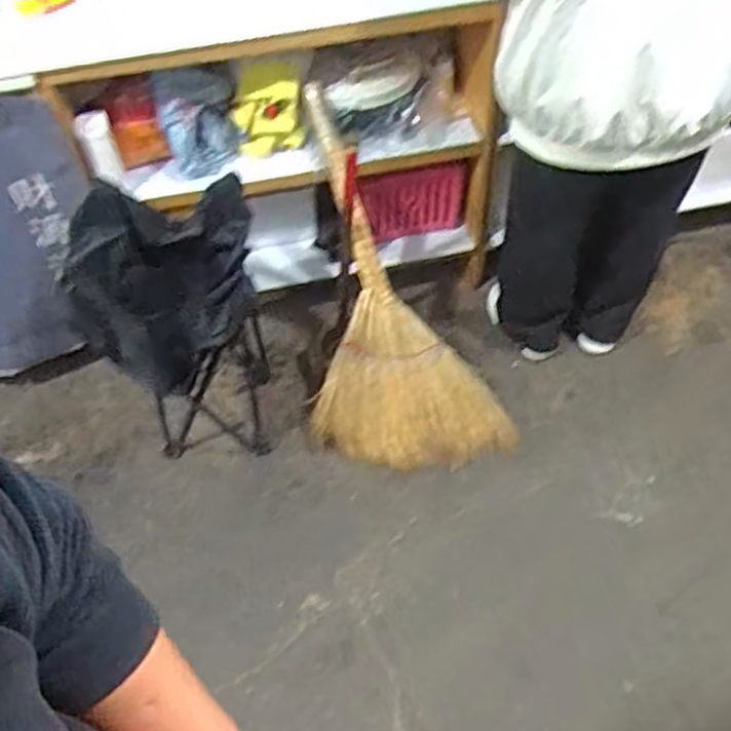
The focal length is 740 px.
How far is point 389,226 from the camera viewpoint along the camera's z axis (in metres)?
1.811

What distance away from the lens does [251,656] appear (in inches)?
55.46

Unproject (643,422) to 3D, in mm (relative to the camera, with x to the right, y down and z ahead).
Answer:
(663, 136, 1767)

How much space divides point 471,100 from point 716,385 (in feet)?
2.987

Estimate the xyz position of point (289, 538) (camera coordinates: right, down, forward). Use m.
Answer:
(-0.169, 0.382, 1.632)

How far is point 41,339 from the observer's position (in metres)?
1.690

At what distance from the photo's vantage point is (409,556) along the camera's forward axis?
1.571 m

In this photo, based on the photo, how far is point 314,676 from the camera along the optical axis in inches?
55.89

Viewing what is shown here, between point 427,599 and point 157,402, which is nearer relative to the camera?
point 427,599

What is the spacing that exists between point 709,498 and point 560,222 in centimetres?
70.2

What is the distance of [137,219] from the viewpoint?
1.444m

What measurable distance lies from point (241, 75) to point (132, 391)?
2.632 feet

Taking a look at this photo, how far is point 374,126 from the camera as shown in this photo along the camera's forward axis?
61.66 inches

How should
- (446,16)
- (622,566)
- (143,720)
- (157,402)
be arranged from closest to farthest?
(143,720) < (446,16) < (622,566) < (157,402)

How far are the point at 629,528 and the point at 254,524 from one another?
825mm

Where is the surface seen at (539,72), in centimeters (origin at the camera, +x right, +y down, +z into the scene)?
(28.3, -47.7, 120.3)

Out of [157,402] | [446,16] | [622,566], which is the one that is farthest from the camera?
[157,402]

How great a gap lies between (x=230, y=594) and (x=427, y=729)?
488mm

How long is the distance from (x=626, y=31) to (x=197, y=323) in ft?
2.997

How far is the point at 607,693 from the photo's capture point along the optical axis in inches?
54.75

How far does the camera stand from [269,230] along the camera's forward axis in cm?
179.9

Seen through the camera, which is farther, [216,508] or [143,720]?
[216,508]

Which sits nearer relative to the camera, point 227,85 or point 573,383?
point 227,85
